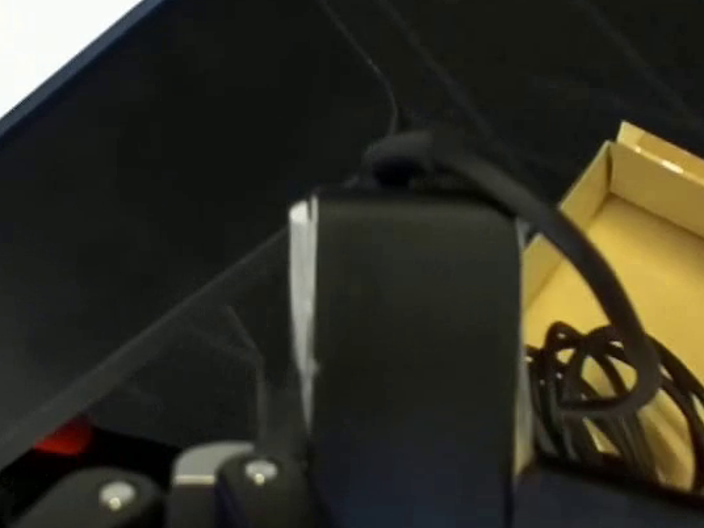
> Which is nearest the camera out of the point at column 172, row 293 and the point at column 418, row 413?
The point at column 418, row 413.
> Judging from the image, how far is the point at column 172, row 293 from the point at column 95, row 210?
0.038 m.
> i need the depth for the point at column 133, row 197
0.275 m.
> how far away is the point at column 415, row 516 from the camera in this shot
0.145 m.
> How far from the camera would you say the point at column 361, row 198 is?
0.151 m.
> What's the z-distance of the point at column 550, row 321 from the camera?
0.380 m.
> Depth of the point at column 95, row 210 from the viewer?
0.276 m.
